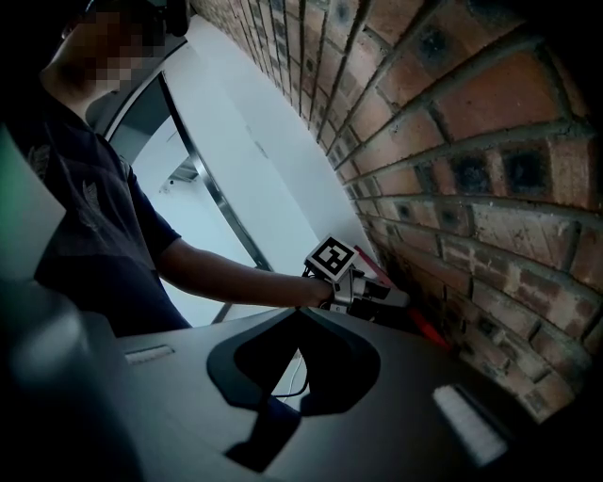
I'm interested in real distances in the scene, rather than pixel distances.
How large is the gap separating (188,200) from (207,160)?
3639 millimetres

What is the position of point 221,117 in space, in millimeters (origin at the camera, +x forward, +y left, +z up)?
(576, 421, 651)

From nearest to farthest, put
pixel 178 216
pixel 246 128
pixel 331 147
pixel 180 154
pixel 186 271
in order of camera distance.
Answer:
pixel 186 271 → pixel 331 147 → pixel 246 128 → pixel 180 154 → pixel 178 216

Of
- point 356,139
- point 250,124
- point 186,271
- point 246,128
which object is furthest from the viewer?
point 246,128

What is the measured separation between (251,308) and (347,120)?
271.5 cm

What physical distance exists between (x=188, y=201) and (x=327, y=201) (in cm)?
415.9

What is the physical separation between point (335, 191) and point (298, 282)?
39.7 centimetres

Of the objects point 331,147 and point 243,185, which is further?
point 243,185

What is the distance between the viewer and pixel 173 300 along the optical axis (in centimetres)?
169.5

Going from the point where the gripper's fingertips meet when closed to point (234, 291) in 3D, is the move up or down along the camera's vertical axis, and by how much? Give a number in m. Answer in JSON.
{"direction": "down", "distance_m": 0.039}

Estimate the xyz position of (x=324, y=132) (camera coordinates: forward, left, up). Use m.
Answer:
(0.361, -0.072, 0.310)

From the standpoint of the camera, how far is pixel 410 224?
245 mm

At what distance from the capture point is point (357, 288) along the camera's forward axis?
0.723ft

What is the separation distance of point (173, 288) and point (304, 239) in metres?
2.472

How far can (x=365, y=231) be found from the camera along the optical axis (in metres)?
0.541

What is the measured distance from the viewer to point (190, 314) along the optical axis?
72.50 inches

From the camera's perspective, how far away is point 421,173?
157mm

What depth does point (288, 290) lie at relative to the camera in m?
0.231

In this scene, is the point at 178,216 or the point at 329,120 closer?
the point at 329,120

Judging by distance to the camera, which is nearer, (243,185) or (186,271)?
(186,271)

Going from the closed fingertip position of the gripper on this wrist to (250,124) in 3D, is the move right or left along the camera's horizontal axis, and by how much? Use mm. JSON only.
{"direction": "left", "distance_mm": 188}

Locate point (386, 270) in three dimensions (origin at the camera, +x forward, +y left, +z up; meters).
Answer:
(0.519, -0.349, -0.133)

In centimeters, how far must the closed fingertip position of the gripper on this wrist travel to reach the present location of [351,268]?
14.8

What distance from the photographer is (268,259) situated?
78.1 centimetres

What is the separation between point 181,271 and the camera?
0.704 feet

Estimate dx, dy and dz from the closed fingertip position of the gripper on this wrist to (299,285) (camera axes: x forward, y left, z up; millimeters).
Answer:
(128, -5, -28)

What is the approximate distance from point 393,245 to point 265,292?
358 millimetres
